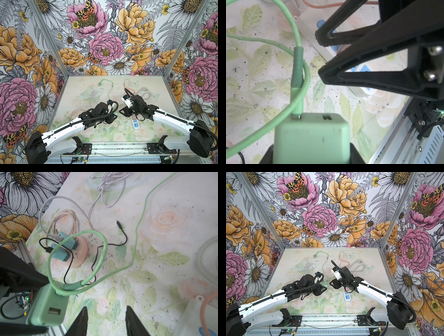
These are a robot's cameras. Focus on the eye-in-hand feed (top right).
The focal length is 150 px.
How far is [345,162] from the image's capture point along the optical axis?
80mm

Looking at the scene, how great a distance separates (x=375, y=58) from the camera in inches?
3.68

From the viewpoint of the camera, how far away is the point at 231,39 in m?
0.201

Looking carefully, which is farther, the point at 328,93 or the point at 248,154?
the point at 328,93

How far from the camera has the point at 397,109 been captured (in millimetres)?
357

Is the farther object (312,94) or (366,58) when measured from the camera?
(312,94)

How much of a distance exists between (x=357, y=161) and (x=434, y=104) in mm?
383

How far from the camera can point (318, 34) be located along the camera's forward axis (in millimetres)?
131

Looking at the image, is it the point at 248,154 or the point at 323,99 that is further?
the point at 323,99

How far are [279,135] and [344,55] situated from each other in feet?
0.190

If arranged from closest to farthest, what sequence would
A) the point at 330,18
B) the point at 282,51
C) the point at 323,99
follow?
the point at 330,18, the point at 282,51, the point at 323,99

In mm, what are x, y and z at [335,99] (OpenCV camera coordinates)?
(-1, 29, 279)

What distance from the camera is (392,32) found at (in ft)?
0.268

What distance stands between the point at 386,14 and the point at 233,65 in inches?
8.10

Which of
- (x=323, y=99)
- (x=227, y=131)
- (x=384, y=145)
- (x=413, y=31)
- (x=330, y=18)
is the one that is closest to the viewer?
(x=413, y=31)

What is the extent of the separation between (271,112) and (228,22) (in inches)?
5.75

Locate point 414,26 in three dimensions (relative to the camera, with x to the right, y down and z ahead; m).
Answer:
(0.037, -0.025, 0.076)

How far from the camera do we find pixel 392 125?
34.1 centimetres

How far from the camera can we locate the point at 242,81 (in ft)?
0.656

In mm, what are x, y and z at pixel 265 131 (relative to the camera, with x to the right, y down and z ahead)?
(-35, 23, 72)

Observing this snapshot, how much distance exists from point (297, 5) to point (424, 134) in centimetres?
37.2

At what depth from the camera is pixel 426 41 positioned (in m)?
0.080

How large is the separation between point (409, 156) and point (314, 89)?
240mm
